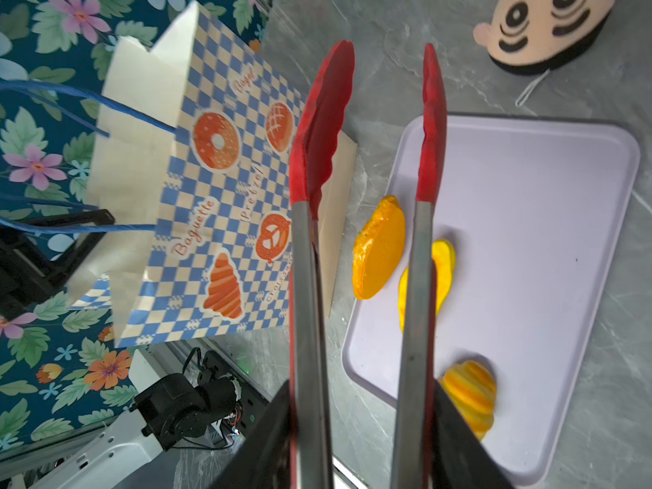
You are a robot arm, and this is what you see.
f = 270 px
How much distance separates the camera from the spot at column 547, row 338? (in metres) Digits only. 0.278
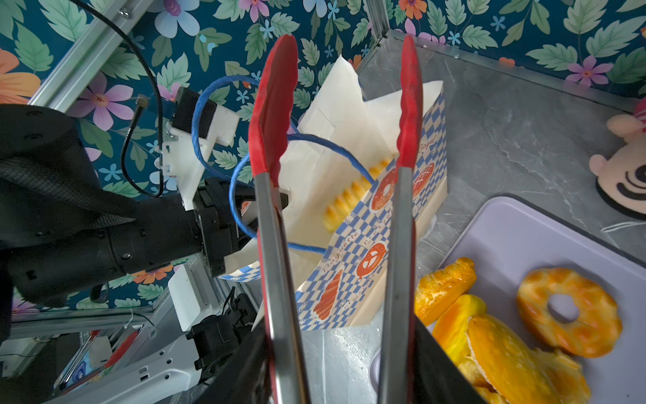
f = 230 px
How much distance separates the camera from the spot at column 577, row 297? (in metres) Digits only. 0.306
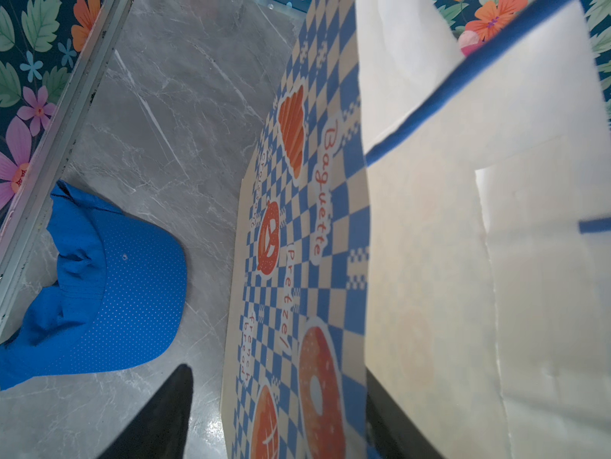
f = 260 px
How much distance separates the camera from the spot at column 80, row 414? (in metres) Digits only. 0.252
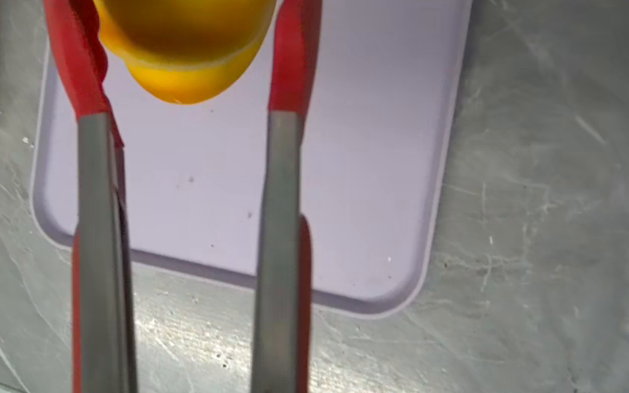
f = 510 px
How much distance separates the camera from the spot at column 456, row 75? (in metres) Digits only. 0.317
